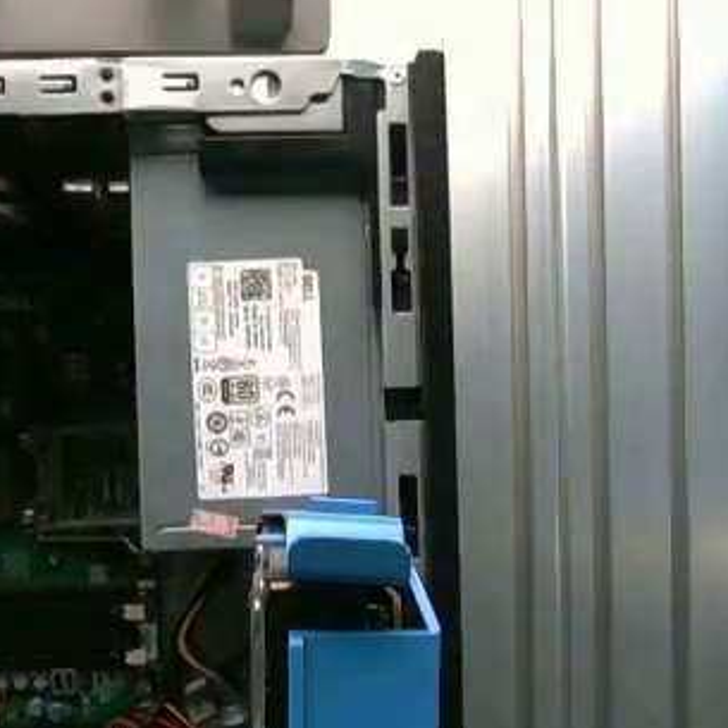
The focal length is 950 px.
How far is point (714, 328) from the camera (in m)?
0.473
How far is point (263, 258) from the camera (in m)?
0.307
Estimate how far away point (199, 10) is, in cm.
45.8
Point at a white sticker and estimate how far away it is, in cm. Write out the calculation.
Position in the image: (258, 335)
Edge pixels: (194, 382), (323, 376)
Size in the image = √((323 - 194)² + (382 - 376)²) = 129 px
True size ≈ 4.2 cm
Depth = focal length · true size / size in the image = 950 · 4.2 / 129 = 30.9 cm
